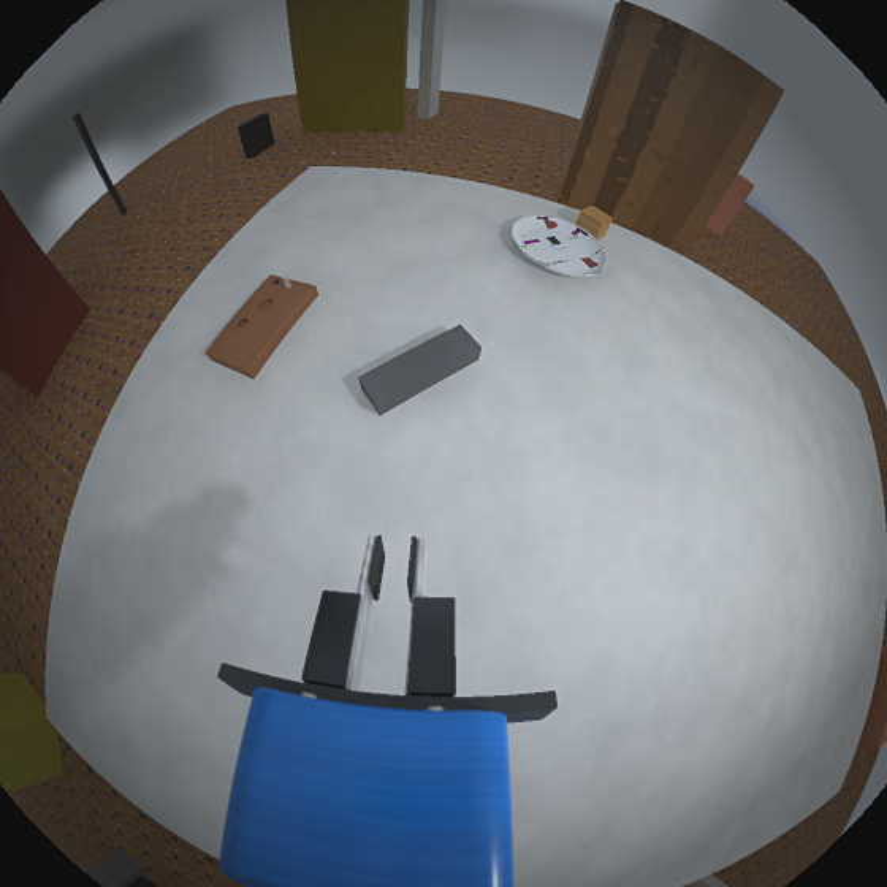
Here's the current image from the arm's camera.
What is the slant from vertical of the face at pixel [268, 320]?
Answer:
Approx. 90 degrees.
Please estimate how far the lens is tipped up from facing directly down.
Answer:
Approx. 22 degrees.
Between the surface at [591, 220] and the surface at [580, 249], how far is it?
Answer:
Approx. 0.055 m.
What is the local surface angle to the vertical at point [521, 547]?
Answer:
Approx. 90 degrees.
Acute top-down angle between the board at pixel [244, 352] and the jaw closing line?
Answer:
Approx. 68 degrees.
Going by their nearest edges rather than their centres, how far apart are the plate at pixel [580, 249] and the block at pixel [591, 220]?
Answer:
Approx. 0.010 m.
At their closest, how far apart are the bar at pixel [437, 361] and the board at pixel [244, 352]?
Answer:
Approx. 0.107 m.
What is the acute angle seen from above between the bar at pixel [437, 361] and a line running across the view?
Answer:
Approx. 35 degrees.
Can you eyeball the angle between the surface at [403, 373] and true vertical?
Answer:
Approx. 90 degrees.
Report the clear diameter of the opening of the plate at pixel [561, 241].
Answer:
Approx. 0.131 m.
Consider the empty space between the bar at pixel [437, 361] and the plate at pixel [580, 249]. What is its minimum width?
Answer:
Approx. 0.151 m.
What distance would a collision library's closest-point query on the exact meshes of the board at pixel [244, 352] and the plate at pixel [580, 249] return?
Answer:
Approx. 0.243 m.
